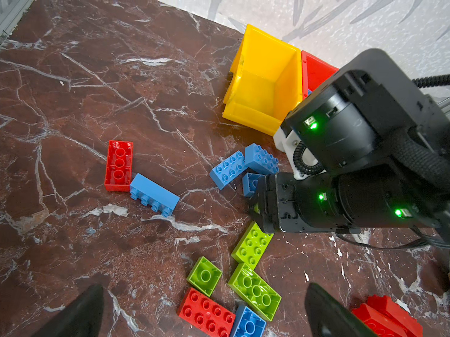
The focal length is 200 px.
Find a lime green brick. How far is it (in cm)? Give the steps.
Location: (248, 285)
Edge pixels: (234, 272), (275, 311)
Apparent span = √((275 - 234)² + (311 - 272)²) = 57 px
True span ≈ 7.0 cm
Distance from the camera = focal length · true span / apparent span = 200 · 7.0 / 57 = 24.6 cm
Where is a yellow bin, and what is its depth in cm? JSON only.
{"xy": [264, 91], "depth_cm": 44.9}
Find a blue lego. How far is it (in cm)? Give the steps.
Location: (153, 194)
Edge pixels: (131, 183), (174, 208)
Apparent span = √((174 - 131)² + (208 - 183)²) = 50 px
True span ≈ 6.4 cm
Distance from the camera = focal length · true span / apparent span = 200 · 6.4 / 50 = 25.6 cm
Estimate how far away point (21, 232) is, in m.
0.24
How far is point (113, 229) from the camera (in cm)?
26.6
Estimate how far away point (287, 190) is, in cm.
24.0
